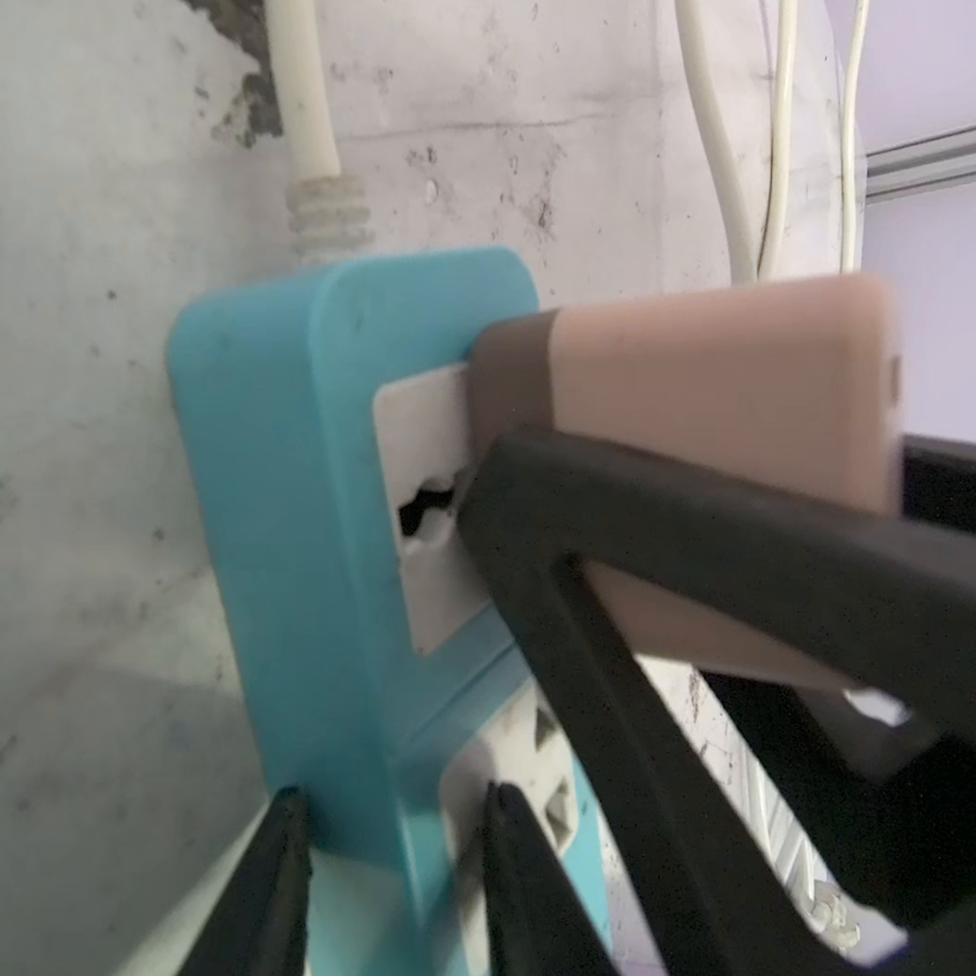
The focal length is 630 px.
Would you need to slide right to line up with the blue power strip? (Y/N) Answer: N
in gripper frame, up/down to the blue power strip in centimetres? Use signs: + is down. Answer: -6.6
How far ahead of the fingertips is the blue power strip, measured along the gripper's pointing direction in centimetres? Answer: 0.9
